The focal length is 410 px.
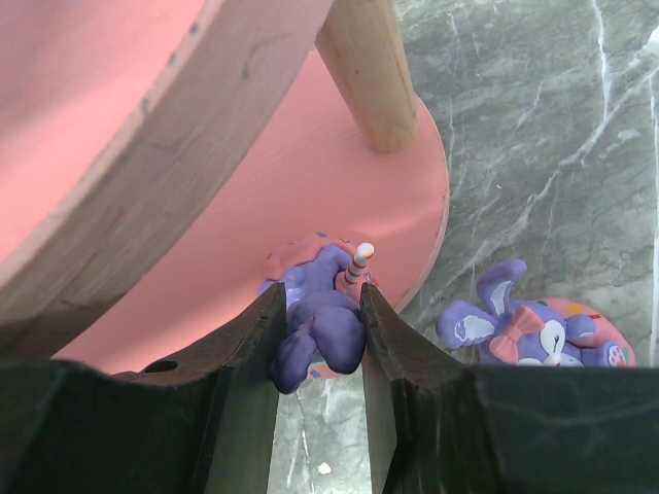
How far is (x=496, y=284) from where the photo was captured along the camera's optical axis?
142mm

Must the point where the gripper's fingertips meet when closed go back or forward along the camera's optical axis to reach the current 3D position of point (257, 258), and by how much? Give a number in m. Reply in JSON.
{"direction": "forward", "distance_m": 0.071}

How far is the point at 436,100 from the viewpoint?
23.9 cm

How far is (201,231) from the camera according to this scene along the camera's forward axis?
0.236 m

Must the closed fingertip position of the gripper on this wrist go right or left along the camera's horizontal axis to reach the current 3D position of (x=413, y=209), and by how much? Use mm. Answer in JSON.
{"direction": "right", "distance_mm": 43}

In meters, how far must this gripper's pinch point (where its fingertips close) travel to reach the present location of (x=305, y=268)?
0.026

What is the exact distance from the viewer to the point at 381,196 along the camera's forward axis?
206 millimetres

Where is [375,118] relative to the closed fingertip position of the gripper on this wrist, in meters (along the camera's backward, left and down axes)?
(-0.032, -0.022, -0.075)

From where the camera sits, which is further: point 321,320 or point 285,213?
point 285,213

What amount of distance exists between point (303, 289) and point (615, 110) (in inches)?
7.26

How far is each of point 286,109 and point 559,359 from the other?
0.187m

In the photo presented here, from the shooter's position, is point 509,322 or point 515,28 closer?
point 509,322

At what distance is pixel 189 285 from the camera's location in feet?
0.754

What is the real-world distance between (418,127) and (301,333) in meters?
0.128

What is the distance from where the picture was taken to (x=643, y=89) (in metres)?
0.205

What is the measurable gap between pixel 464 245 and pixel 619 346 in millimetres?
81

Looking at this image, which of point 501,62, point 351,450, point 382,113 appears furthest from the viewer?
point 501,62

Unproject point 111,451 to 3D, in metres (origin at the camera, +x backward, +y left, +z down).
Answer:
(-0.039, 0.022, 0.020)

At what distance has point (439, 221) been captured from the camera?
0.636 feet

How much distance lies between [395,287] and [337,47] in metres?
0.108

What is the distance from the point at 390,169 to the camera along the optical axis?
20.8 centimetres

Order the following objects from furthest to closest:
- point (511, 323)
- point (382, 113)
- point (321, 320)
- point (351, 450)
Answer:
point (351, 450) > point (382, 113) > point (511, 323) > point (321, 320)

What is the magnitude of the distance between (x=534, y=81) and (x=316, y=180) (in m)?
0.133

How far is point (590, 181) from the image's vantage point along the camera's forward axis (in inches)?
7.97

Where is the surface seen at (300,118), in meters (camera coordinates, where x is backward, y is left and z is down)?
(-0.231, 0.021, -0.072)

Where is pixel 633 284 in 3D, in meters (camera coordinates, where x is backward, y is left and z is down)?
(-0.187, -0.138, 0.018)

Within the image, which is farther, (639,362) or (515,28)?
(515,28)
